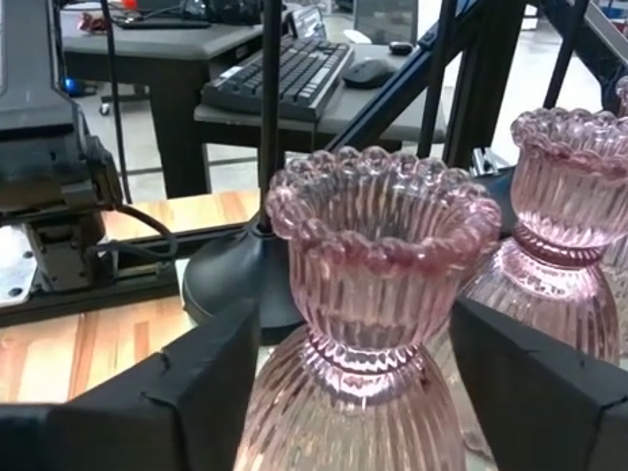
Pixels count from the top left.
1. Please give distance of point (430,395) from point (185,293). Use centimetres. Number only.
11.3
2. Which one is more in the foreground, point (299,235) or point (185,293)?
point (299,235)
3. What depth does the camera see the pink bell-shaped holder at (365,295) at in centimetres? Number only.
7.1
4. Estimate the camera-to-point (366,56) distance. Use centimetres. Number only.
90.9
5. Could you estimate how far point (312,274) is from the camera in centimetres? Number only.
7.3
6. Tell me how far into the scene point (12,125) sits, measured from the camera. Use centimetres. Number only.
27.9
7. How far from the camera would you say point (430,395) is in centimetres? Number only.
9.4
